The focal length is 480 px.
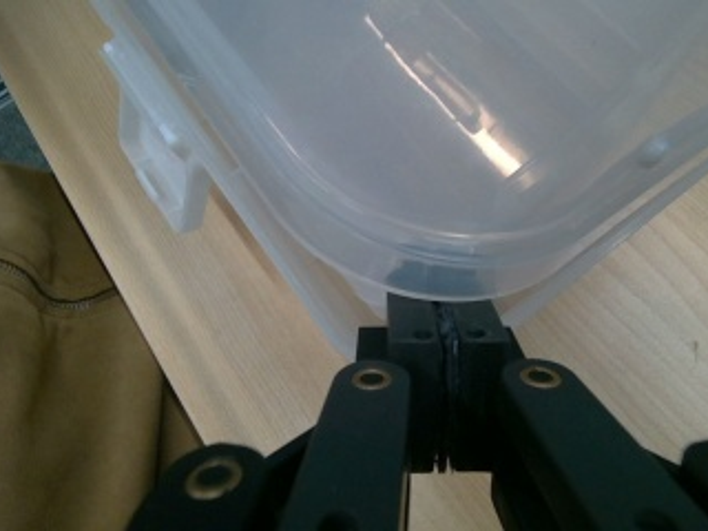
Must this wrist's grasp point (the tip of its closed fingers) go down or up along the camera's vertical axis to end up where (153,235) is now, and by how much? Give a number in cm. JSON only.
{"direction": "up", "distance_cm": 2.4}

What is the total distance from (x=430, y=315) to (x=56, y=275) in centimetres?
29.1

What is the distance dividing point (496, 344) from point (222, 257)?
223mm

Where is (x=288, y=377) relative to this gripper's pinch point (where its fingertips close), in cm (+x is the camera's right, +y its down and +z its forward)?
(-5.0, 5.1, 13.8)

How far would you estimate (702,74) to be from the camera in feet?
0.813

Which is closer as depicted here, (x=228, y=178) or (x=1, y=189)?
(x=228, y=178)

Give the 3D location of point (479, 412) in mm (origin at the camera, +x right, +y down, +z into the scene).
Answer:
(21, 24, 78)

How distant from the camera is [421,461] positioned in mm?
80

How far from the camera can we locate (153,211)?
0.297m

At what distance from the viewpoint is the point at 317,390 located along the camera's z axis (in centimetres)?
24.4

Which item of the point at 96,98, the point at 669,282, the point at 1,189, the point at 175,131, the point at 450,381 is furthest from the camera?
the point at 96,98

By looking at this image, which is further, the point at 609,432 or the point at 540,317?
the point at 540,317

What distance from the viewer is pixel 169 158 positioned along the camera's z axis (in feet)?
0.712

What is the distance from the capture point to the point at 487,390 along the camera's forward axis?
7.7 centimetres

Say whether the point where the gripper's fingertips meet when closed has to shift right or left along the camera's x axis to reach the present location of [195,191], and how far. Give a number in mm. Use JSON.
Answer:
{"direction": "left", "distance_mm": 83}

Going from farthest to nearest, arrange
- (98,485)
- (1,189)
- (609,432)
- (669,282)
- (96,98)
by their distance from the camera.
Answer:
(96,98)
(1,189)
(98,485)
(669,282)
(609,432)

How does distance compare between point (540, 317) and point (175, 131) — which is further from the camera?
point (540, 317)

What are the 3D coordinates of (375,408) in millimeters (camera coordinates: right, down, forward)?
(3, 19, 64)

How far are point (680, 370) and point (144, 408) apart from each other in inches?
10.91

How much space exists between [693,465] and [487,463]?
1.30 inches

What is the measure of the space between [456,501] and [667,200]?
0.603 feet

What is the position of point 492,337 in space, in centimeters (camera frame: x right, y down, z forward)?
(2.3, 1.2, 7.8)

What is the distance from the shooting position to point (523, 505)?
2.60 inches

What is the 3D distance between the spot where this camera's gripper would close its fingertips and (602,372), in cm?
15.4

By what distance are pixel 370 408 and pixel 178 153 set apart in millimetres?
155

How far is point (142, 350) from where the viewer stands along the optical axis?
0.289 meters

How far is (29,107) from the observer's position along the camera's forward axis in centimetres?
34.1
